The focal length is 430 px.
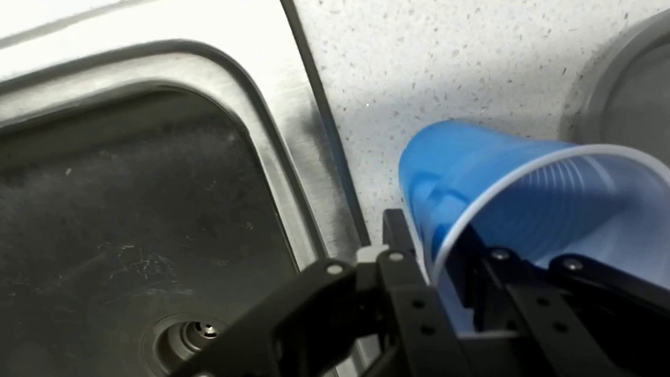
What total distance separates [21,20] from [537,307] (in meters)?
0.276

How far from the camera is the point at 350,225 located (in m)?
0.269

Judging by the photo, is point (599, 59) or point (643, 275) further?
point (599, 59)

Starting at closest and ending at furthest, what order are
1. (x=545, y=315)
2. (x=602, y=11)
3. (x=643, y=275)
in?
(x=545, y=315) → (x=643, y=275) → (x=602, y=11)

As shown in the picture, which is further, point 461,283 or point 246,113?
point 246,113

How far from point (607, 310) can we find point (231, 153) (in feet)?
0.693

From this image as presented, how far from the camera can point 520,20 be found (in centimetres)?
23.3

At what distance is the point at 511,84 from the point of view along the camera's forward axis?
0.803 ft

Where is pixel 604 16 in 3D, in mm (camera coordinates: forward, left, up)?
(231, -145, 93)

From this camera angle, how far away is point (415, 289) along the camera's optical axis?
10.5 centimetres

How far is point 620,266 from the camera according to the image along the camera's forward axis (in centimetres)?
17.3

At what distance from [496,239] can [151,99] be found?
202 mm

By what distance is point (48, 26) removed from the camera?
0.761ft

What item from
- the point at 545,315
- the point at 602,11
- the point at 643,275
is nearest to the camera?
the point at 545,315

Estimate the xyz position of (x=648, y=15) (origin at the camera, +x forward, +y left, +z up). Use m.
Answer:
(0.232, -0.169, 0.093)

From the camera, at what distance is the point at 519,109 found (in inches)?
9.81

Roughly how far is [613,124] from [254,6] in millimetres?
214

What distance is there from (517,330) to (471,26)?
0.612 feet

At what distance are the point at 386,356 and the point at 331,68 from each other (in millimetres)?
184

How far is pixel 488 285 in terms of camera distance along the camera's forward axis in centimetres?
12.0

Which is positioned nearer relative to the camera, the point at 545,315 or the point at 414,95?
the point at 545,315

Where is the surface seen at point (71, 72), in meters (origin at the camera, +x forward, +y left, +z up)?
(0.236, 0.140, 0.062)

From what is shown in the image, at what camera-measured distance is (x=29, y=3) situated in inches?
9.06
